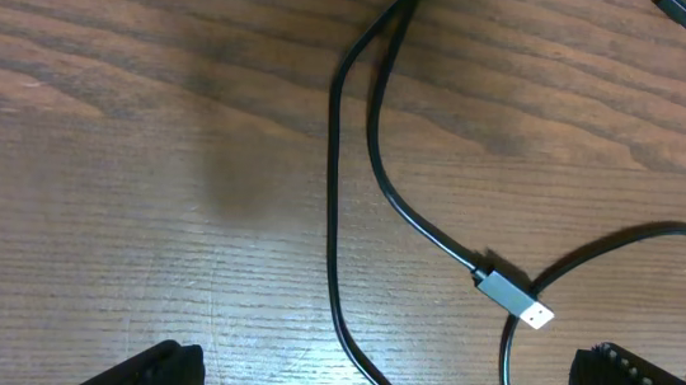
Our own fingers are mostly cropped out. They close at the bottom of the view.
<question>Is the gripper going to be short of the silver USB plug even after moving 20 cm in the direction it points?</question>
<answer>Nope.</answer>
<question>Must the end effector translate rightward to align with the silver USB plug?</question>
<answer>Yep.</answer>
